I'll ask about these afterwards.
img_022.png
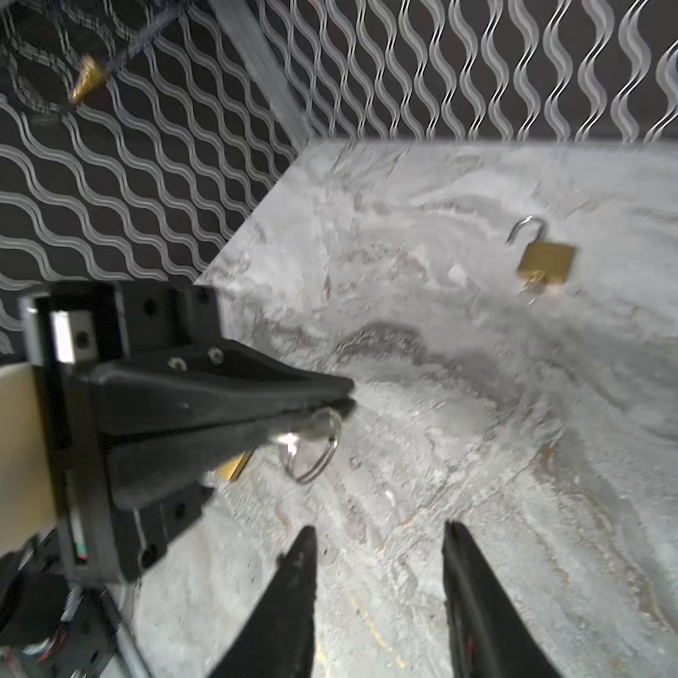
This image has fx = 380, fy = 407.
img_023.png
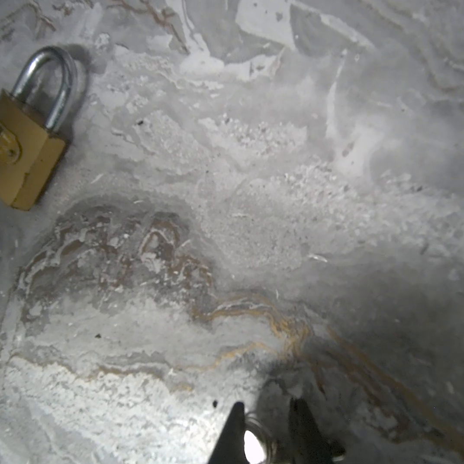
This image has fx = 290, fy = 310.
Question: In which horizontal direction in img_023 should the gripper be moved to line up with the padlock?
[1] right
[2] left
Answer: 2

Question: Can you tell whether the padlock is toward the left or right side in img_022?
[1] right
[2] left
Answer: 1

